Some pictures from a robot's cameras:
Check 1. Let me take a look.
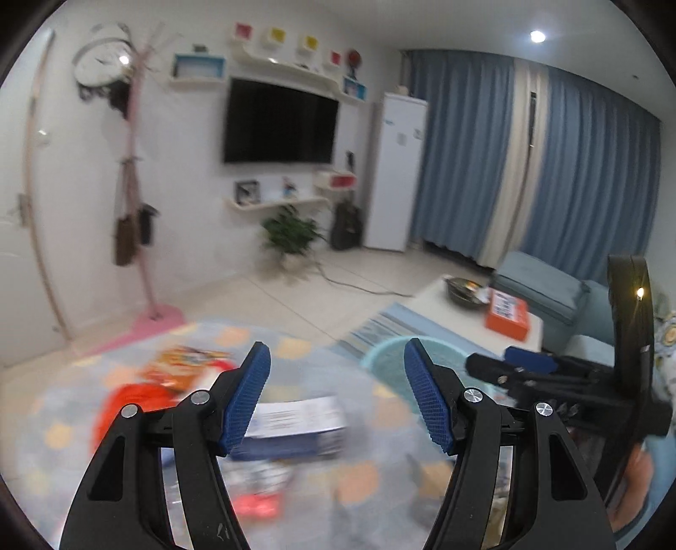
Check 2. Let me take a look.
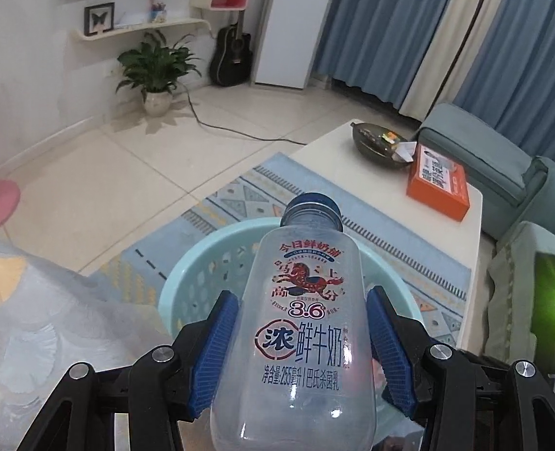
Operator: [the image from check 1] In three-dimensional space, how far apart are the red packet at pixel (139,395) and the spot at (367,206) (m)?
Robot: Looks like 2.70 meters.
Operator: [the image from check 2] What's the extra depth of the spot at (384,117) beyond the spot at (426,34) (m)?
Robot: By about 0.65 meters.
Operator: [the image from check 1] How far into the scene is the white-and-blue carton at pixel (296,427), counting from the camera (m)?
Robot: The camera is 0.21 meters from the white-and-blue carton at pixel (296,427).
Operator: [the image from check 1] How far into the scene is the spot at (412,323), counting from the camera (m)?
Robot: The depth is 1.03 meters.
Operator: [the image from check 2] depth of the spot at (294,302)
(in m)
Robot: Close to 0.11 meters.
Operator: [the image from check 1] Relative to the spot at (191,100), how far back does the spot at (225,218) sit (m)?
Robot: 0.57 meters more distance.
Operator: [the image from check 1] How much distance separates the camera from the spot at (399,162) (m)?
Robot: Somewhere near 2.36 meters.
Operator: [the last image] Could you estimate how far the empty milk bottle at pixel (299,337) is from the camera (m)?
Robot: Somewhere near 0.10 meters.
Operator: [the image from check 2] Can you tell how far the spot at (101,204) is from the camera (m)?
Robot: Approximately 1.14 meters.
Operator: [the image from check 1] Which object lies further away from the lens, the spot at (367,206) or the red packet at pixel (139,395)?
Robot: The farther one is the spot at (367,206).
